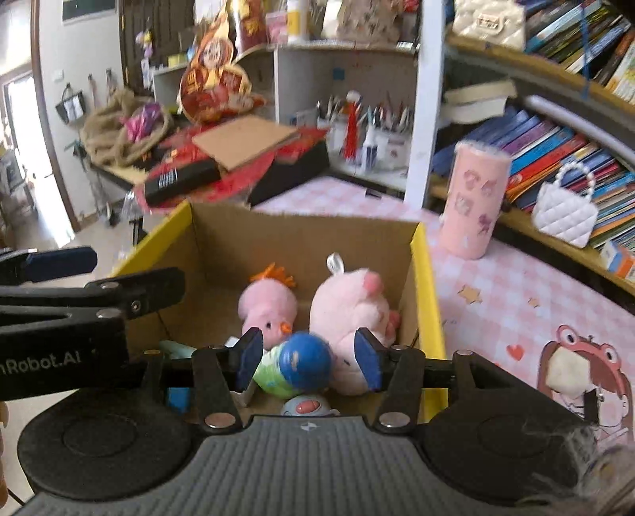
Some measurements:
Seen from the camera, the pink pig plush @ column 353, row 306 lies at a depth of 23.8 cm.
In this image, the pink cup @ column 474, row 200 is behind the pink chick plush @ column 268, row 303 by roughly 8.1 cm.
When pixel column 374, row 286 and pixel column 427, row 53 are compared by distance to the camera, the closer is pixel column 374, row 286.
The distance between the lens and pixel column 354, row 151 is 57.3 cm.
